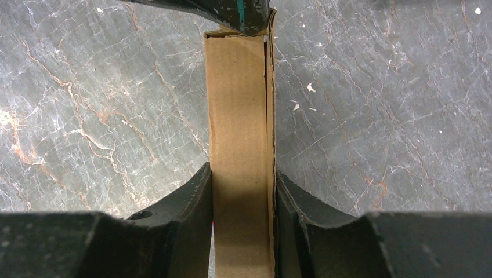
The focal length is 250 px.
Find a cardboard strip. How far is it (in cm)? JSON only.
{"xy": [238, 54], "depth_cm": 12.4}
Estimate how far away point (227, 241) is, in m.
0.130
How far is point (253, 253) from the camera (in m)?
0.129
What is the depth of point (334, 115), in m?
0.267
